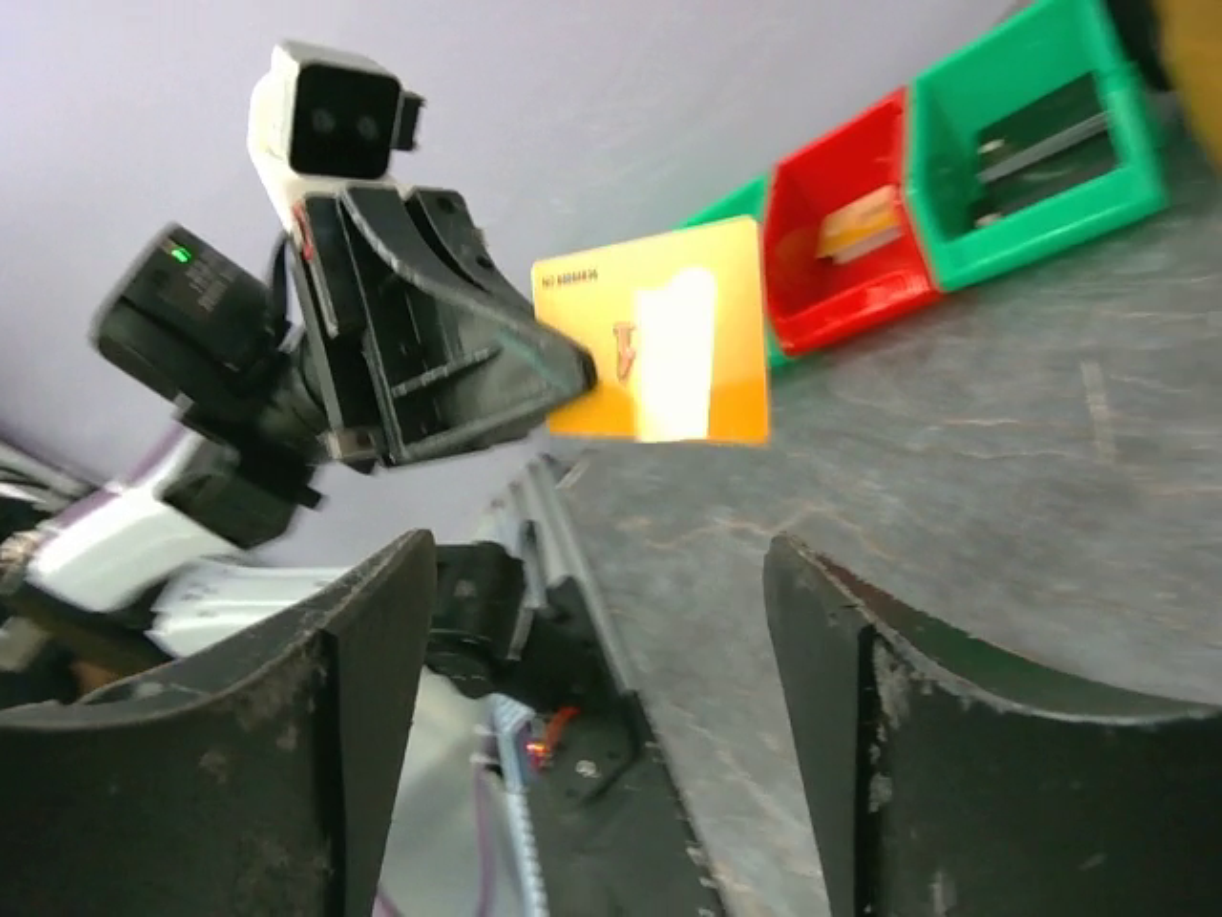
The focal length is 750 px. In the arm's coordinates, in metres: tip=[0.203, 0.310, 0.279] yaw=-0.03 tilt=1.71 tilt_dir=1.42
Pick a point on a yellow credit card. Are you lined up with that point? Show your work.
Yellow credit card: at (663, 310)
Where the gripper would land if it went straight down: (1075, 910)
Error right in the picture ≈ 0.021 m (measured in the arm's xy plane; from this camera angle, the point appears left of the landing spot)
Error up in the picture ≈ 0.076 m
Picture right, in the arm's axes = (cos(yaw), sin(yaw)) = (cos(-0.03), sin(-0.03)) = (1.000, -0.030)
Picture up, in the arm's axes = (-sin(yaw), cos(yaw)) = (0.030, 1.000)
Move = error right · picture right + error up · picture up = 0.021 · (1.000, -0.030) + 0.076 · (0.030, 1.000) = (0.023, 0.075) m
New position = tip + move = (0.203, 0.310) + (0.023, 0.075) = (0.226, 0.385) m
Distance to move = √(0.023² + 0.075²) = 0.078 m
Lined up (within 0.02 m)? 0.078 ≥ 0.02, so no
